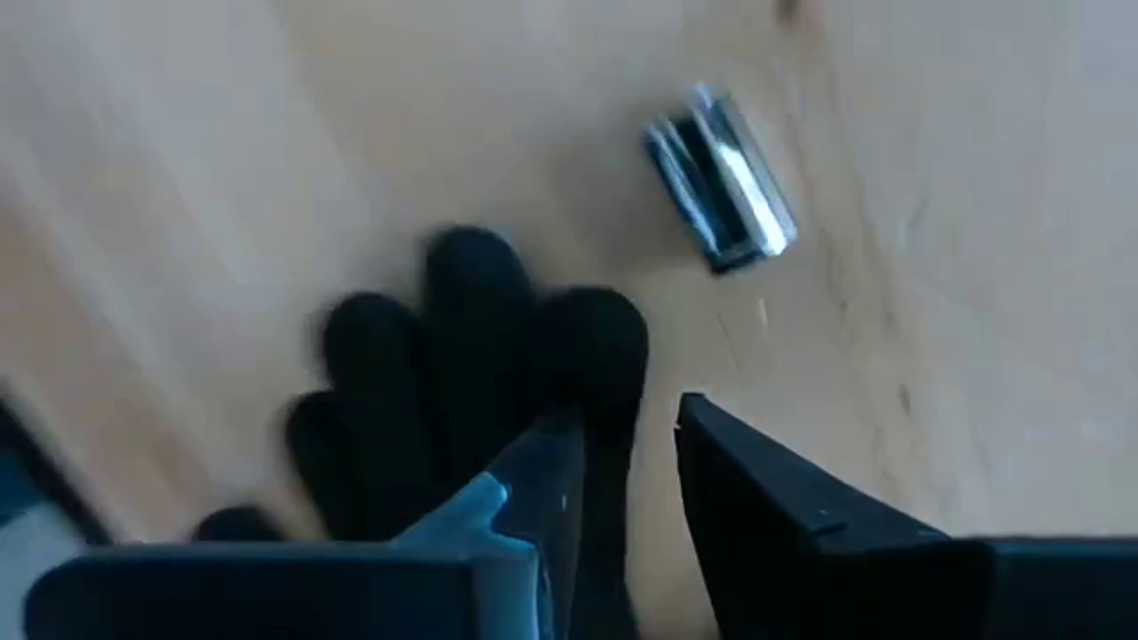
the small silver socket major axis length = 28 mm
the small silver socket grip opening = 17 mm
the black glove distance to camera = 109 mm
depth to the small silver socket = 95 mm
